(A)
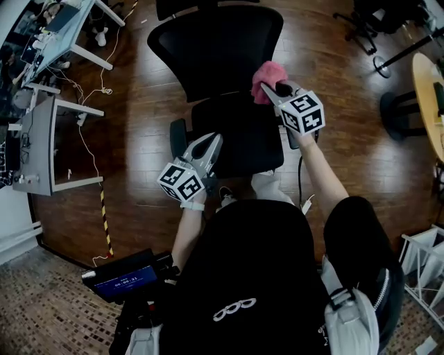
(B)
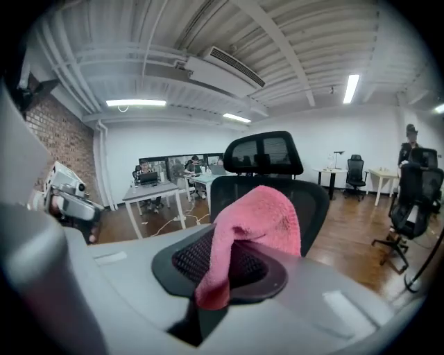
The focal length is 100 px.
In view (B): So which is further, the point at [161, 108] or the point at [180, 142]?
The point at [180, 142]
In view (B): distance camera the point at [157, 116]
2.49m
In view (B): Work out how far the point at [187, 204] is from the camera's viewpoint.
2.63m
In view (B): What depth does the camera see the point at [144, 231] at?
1.46m
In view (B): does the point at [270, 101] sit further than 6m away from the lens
No
